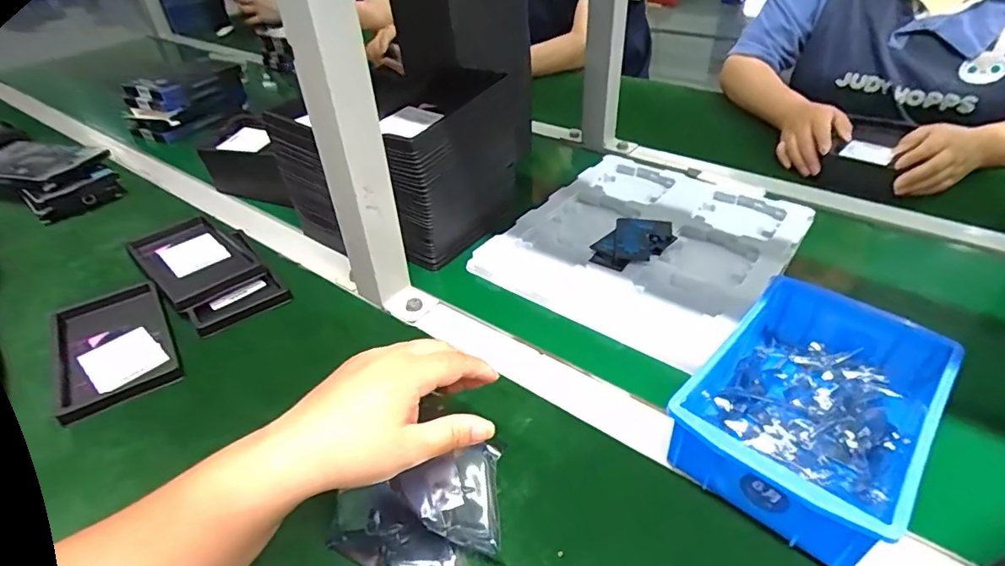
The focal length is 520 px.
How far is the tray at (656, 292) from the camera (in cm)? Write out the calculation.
Edges: (466, 267), (814, 214)
True size ≈ 39.9 cm
Size in the image = √((814 − 466)² + (267 − 214)²) = 352 px
Distance from the camera = focal length × true size / size in the image = 520 × 39.9 / 352 = 58.9 cm
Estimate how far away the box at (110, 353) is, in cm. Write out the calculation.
Edges: (54, 371), (171, 332)
True size ≈ 11.4 cm
Size in the image = √((171 − 54)² + (371 − 332)²) = 123 px
Distance from the camera = focal length × true size / size in the image = 520 × 11.4 / 123 = 48.2 cm
